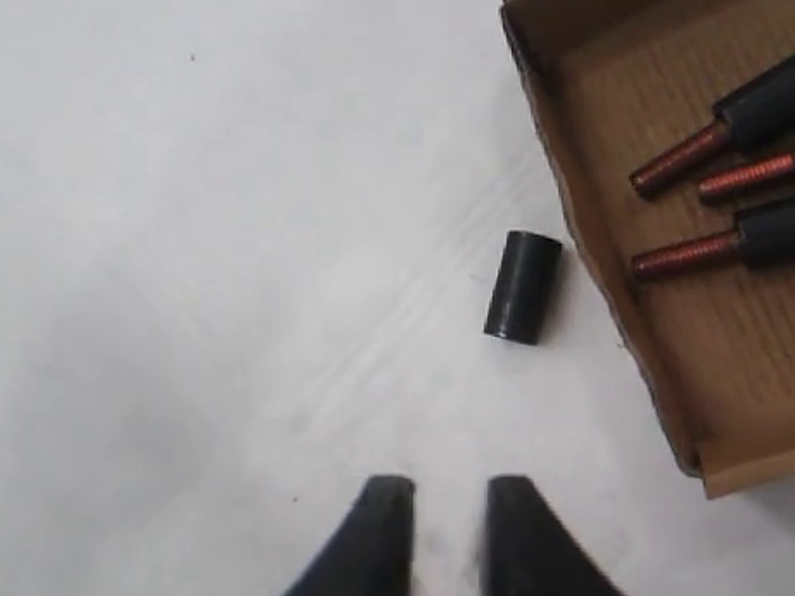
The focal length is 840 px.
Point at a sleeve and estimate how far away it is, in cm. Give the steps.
Location: (522, 285)
Edges: (511, 341), (538, 234)
Size in the image = sqrt((538 - 511)^2 + (341 - 234)^2) = 110 px
Actual size ≈ 3.5 cm
Distance = focal length * actual size / size in the image = 840 * 3.5 / 110 = 26.7 cm
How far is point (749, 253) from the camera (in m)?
0.243
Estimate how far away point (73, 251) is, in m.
0.328
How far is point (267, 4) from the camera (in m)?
0.318
